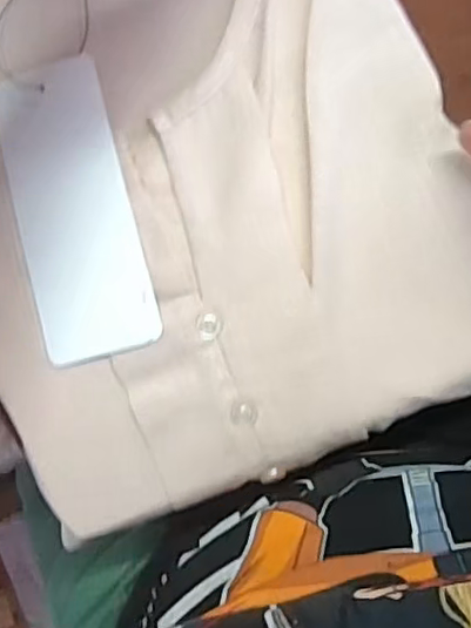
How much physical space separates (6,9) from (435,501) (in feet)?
0.868

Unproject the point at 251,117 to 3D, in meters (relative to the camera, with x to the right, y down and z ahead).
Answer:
(0.006, -0.076, 0.257)

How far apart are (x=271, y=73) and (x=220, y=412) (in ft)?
0.433

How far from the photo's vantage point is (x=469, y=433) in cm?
31.7

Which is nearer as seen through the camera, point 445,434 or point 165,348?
point 165,348

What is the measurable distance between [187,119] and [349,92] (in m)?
0.063

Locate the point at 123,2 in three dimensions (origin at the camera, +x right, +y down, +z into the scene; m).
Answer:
(-0.046, -0.130, 0.274)

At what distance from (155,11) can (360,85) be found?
90 millimetres

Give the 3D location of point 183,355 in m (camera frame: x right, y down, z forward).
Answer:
(-0.020, 0.015, 0.262)

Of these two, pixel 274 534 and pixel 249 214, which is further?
pixel 274 534

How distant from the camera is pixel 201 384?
0.858 ft

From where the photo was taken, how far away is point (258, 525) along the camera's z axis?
0.290 meters

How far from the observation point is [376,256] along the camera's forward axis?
0.254m

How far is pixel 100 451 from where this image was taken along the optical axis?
0.271 m

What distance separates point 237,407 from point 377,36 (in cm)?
15.1

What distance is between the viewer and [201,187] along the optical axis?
26.0 centimetres

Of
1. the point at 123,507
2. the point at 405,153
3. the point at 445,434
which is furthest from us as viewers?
the point at 445,434

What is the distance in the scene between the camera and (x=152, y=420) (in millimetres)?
267

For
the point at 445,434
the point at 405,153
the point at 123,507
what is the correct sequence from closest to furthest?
the point at 405,153
the point at 123,507
the point at 445,434

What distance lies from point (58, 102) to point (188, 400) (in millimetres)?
130

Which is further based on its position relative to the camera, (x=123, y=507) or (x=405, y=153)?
(x=123, y=507)

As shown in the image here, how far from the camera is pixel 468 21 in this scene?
28.2 centimetres

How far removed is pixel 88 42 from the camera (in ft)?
0.899
